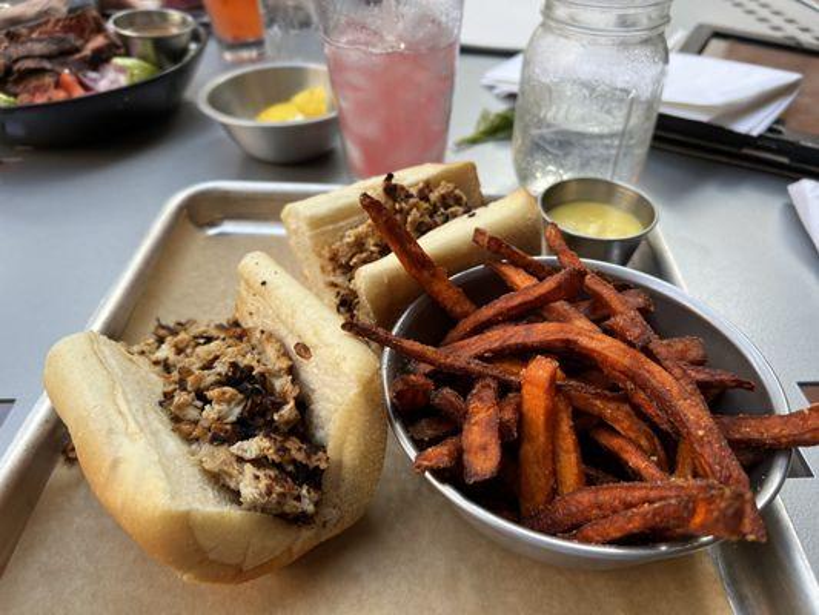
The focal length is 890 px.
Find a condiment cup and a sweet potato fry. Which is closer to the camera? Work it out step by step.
Condiment cup: pixel (260, 94), depth ≈ 55.8 cm
Sweet potato fry: pixel (643, 382), depth ≈ 29.9 cm
Depths: 29.9 < 55.8
Closer to the camera: sweet potato fry
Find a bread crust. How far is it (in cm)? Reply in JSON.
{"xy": [177, 480], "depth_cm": 29.9}
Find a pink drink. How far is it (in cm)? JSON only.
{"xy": [392, 96], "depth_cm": 46.0}
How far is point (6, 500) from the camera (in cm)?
32.7
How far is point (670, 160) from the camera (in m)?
0.56
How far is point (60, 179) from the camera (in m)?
0.54
